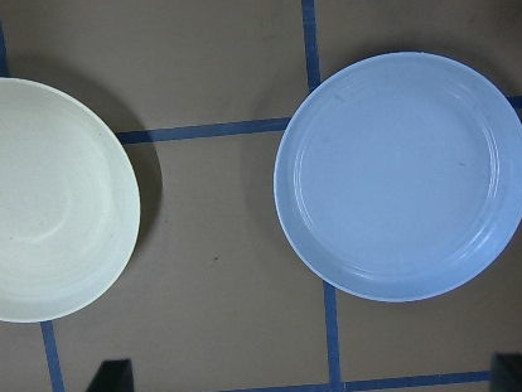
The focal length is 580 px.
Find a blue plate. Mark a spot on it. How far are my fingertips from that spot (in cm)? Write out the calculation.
Where the fingertips would meet: pixel (309, 374), depth ~ 16.0 cm
Blue plate: pixel (404, 170), depth ~ 47.9 cm
Ahead = object depth - fingertip depth = 47.9 - 16.0 = 31.9 cm
Right of the fingertips ~ 9.9 cm
Down from the fingertips ~ -4.7 cm
Straight-line distance = sqrt(ahead**2 + right**2 + down**2) = sqrt(31.9**2 + 9.9**2 + (-4.7)**2) = 33.7 cm
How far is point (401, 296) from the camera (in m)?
0.48
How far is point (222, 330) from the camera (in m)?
0.51
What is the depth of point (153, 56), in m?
0.46
